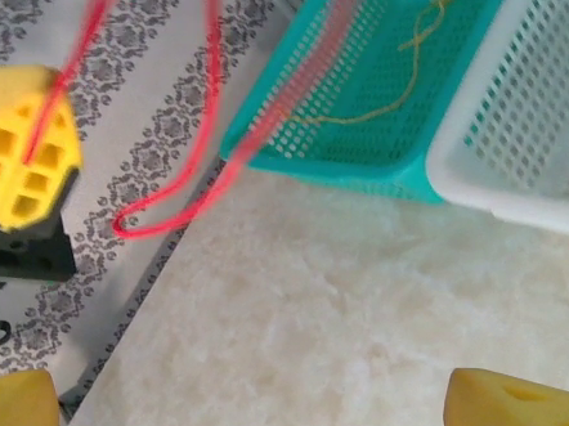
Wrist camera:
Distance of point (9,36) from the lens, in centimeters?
59.3
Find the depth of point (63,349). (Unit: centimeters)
70.1
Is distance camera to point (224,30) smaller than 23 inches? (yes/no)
No.
